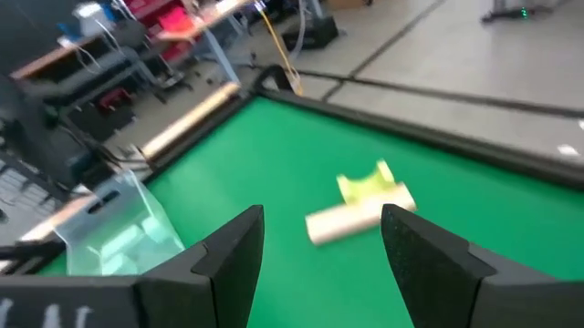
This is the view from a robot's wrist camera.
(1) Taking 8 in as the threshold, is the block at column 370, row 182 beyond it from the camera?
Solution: Yep.
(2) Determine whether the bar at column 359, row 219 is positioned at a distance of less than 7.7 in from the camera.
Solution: Nope.
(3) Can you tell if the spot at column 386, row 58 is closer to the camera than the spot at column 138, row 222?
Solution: Nope.
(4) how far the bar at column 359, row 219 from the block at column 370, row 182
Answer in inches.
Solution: 2.0 in.
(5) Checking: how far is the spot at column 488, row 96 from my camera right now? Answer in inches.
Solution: 62.9 in.
